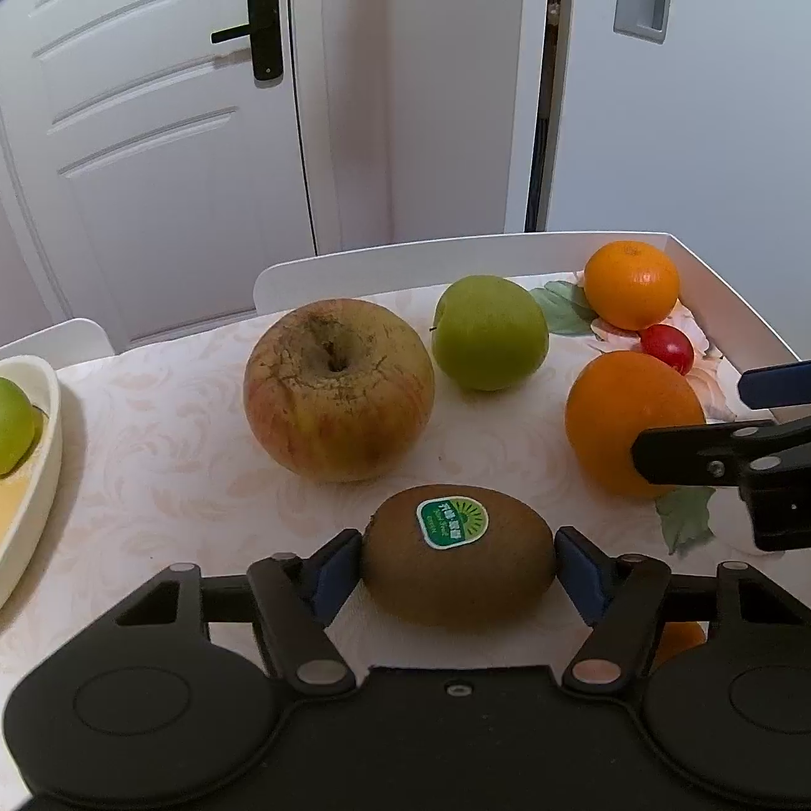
Width-wise, the kiwi comes in at 5.8 centimetres.
